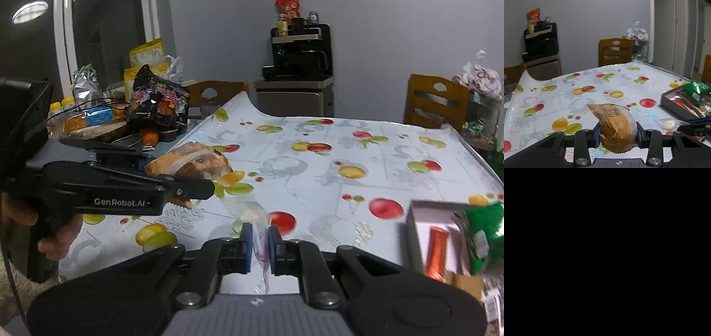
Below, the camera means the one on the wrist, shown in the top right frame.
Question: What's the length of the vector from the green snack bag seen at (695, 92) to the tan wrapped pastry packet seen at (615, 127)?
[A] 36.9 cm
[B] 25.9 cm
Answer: A

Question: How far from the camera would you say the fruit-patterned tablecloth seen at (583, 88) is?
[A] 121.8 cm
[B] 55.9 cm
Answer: B

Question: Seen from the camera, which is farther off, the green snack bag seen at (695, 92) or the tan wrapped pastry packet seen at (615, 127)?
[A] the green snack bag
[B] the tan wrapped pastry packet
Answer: A

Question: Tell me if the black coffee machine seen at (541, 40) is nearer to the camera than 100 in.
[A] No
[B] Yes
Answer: B

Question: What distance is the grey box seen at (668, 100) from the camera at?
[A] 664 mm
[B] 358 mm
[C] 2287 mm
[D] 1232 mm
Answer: B

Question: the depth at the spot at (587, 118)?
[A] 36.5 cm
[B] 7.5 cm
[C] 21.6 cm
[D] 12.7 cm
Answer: A

